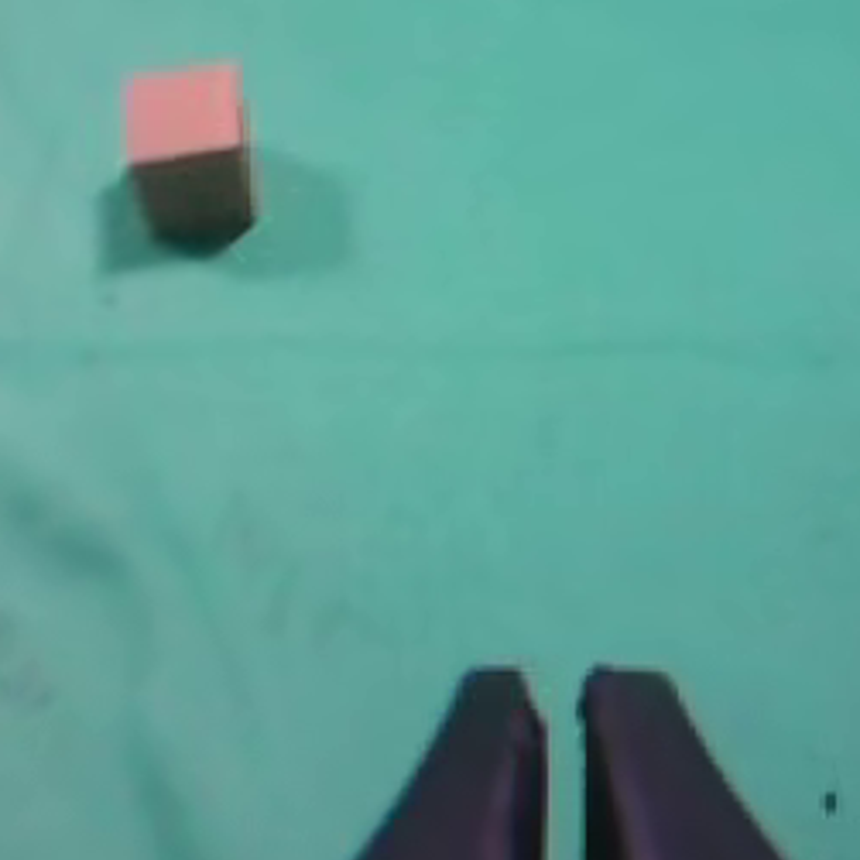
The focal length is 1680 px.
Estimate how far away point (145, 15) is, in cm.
57.4
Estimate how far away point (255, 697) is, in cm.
38.8
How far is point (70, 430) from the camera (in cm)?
44.8
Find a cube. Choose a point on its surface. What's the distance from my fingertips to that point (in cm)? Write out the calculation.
Where the fingertips would meet: at (550, 671), depth ≈ 12.1 cm
Cube: at (190, 149), depth ≈ 48.3 cm
Forward = object depth - fingertip depth = 48.3 - 12.1 = 36.2 cm
Right of the fingertips ≈ -10.7 cm
Down from the fingertips ≈ -7.4 cm
Total distance = √(forward² + right² + down²) = √(36.2² + (-10.7)² + (-7.4)²) = 38.5 cm
